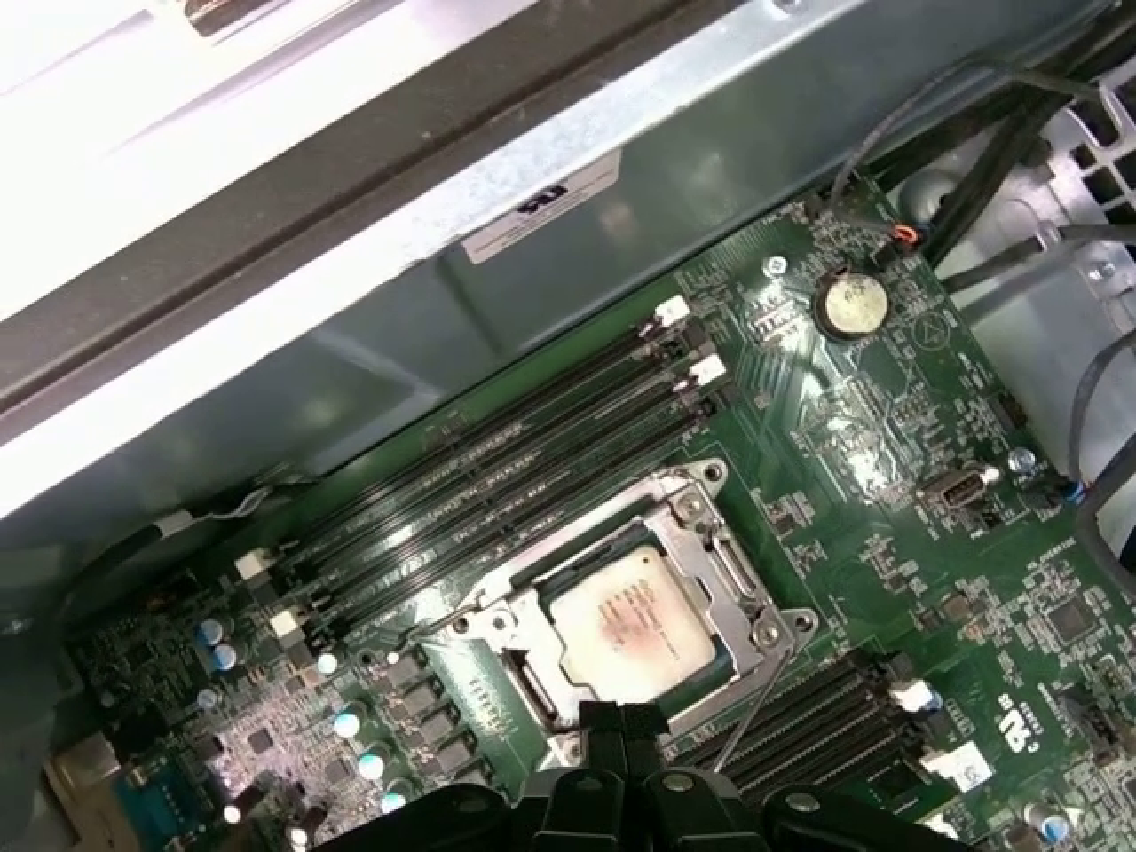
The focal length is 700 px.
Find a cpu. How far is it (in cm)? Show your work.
Location: (629, 622)
Edges: (567, 672), (685, 596)
Size in pixels = sqrt((685 - 567)**2 + (672 - 596)**2) = 140 px
Physical size ~ 4.3 cm
Depth = focal length * physical size / size in pixels = 700 * 4.3 / 140 = 21.5 cm
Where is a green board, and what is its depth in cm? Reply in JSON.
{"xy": [854, 442], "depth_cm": 22.6}
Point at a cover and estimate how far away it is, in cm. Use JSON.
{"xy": [712, 544], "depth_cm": 21.8}
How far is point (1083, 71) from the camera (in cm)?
22.0
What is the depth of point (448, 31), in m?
0.246
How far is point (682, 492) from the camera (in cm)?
22.0
